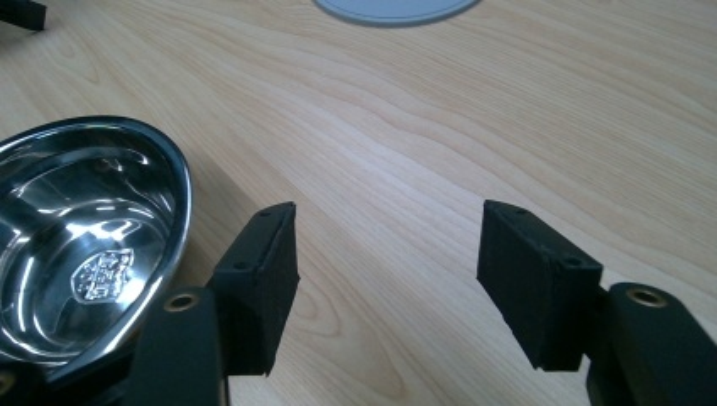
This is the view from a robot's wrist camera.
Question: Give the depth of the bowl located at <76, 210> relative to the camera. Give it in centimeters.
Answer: 19.8 cm.

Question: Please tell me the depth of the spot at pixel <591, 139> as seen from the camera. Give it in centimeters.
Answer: 20.7 cm.

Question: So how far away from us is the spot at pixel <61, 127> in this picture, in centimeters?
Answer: 18.6 cm.

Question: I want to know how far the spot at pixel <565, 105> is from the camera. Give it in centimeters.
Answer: 22.1 cm.

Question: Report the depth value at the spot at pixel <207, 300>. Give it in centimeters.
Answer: 6.6 cm.

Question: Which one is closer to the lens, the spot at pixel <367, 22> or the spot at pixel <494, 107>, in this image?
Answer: The spot at pixel <494, 107>.

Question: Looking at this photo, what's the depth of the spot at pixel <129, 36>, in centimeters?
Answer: 30.2 cm.

